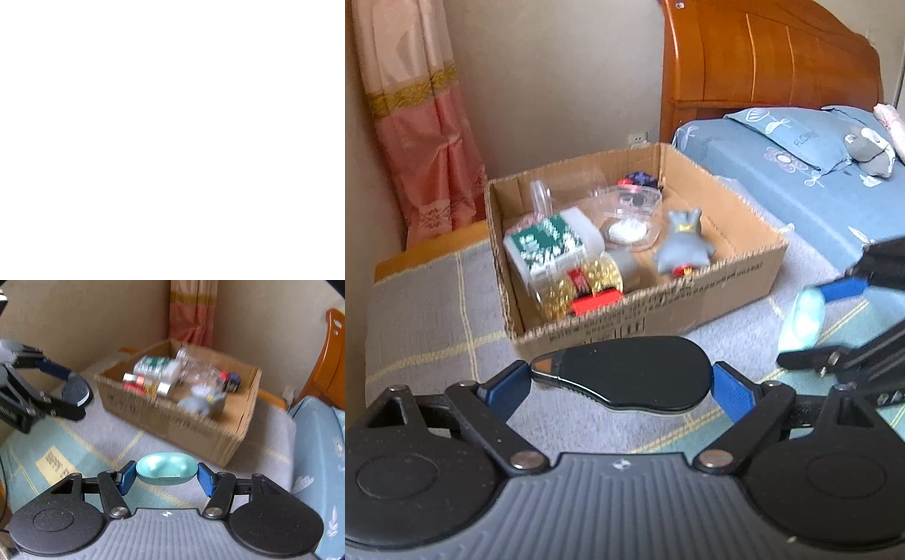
Prompt: How far is the smooth pale-teal oval case at 167,468 to the grey-and-teal checked blanket at 129,435 in inches? Leave out the unit.
Response: 6.2

Prompt: How far does the smooth pale-teal oval case at 167,468 lie from the point of view of this shot in inches? Leave out the unit.
Response: 4.8

Prompt: what is distance between the surface at 251,385 and the surface at 31,402
In inches, please. Leave out the unit.
Response: 16.3

Prompt: The surface at 88,402 from the surface at 268,399, distance in inches? Leave out the unit.
Response: 16.2

Prompt: Let me know how far beyond the surface at 31,402 the surface at 88,402 sits along the viewing direction. In inches, please. Leave out the unit.
Response: 2.5

Prompt: depth from camera for the surface at 78,307
In inches, please. Leave out the unit.
Response: 12.5

Prompt: If I'm looking through this camera, how far away is the grey-and-teal checked blanket at 129,435 in inches? Leave out the unit.
Response: 10.4

